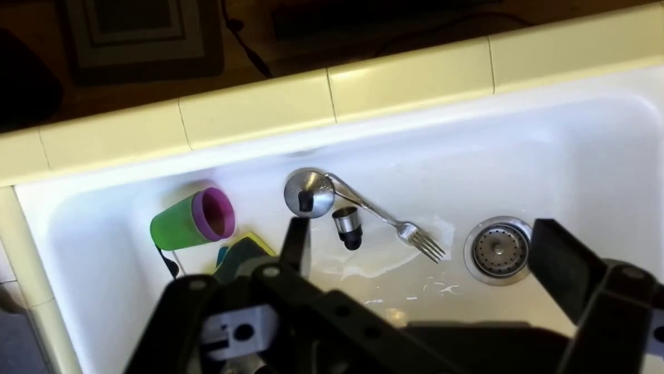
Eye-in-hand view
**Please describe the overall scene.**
The photo looks down into a white sink with a tiled edge and a metal drain strainer. A green and purple cup, a fork, a round metal object and a small black and silver item lie in the basin. Black gripper parts extend into the view from the bottom and the right.

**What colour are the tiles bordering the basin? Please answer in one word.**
Yellow

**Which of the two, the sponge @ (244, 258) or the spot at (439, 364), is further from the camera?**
sponge @ (244, 258)

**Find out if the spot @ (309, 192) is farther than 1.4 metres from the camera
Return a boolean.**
false

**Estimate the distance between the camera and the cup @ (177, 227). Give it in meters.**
0.570

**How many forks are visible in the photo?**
One fork

